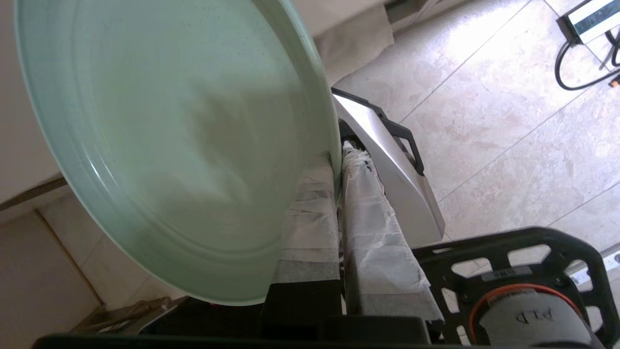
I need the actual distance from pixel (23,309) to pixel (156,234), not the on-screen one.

2.102 m

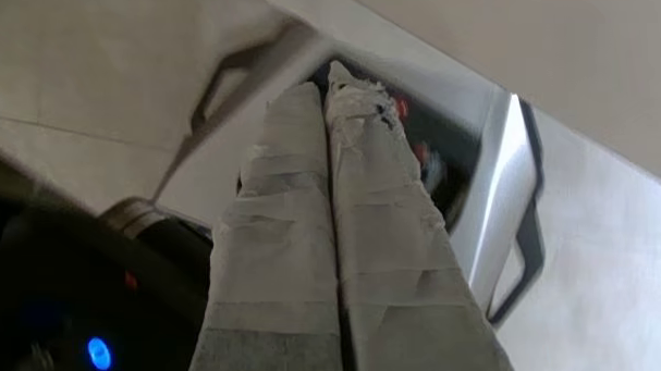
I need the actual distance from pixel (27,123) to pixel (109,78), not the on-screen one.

0.296 m

